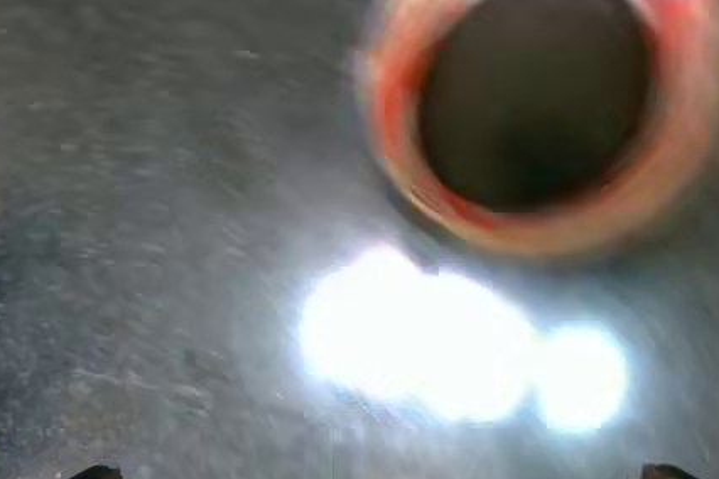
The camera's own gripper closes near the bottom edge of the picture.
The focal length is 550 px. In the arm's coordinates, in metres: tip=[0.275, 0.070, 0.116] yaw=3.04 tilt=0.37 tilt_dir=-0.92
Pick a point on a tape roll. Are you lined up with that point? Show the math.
Tape roll: at (546, 113)
Where the gripper would land: (464, 321)
Error right in the image: about 0.023 m
Error up in the image: about 0.075 m
Image right, in the arm's axes = (cos(yaw), sin(yaw)) = (cos(3.04), sin(3.04)) = (-0.995, 0.101)
Image up, in the arm's axes = (-sin(yaw), cos(yaw)) = (-0.101, -0.995)
Move = error right * image right + error up * image up = 0.023 * (-0.995, 0.101) + 0.075 * (-0.101, -0.995) = (-0.030, -0.072) m
Target = tip + move = (0.275, 0.070) + (-0.030, -0.072) = (0.245, -0.002) m
Distance to move = sqrt((-0.030)^2 + (-0.072)^2) = 0.078 m
Lined up (within 0.02 m)? 0.078 >= 0.02, so no
